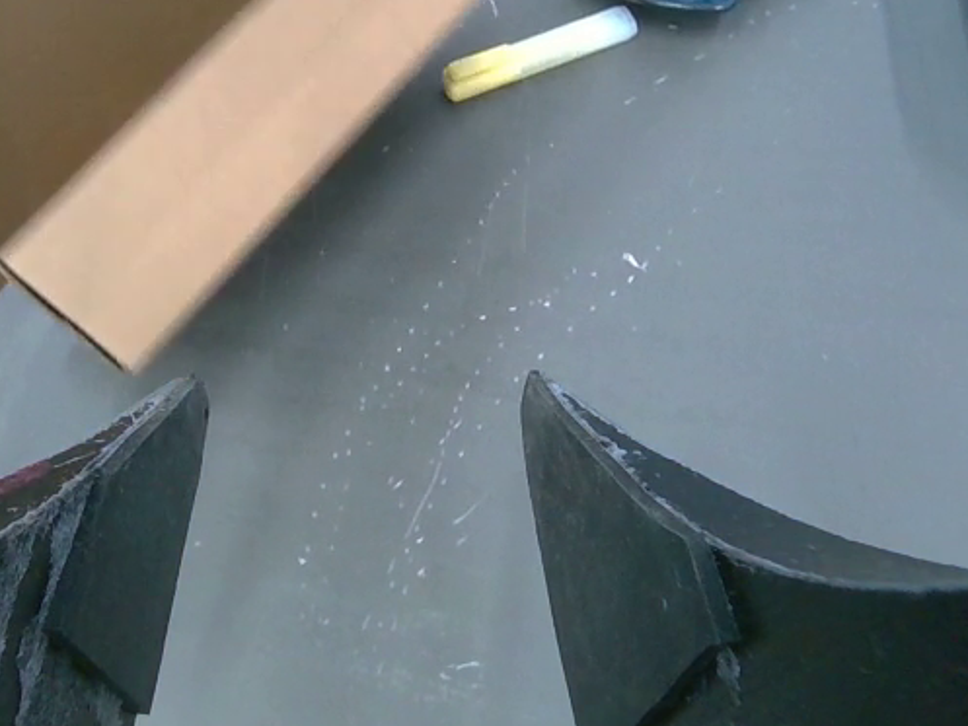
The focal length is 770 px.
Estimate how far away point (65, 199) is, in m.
0.271
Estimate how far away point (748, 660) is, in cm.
6.1
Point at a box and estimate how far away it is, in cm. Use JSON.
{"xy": [141, 236], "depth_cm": 27.9}
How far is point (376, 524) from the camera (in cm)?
35.5
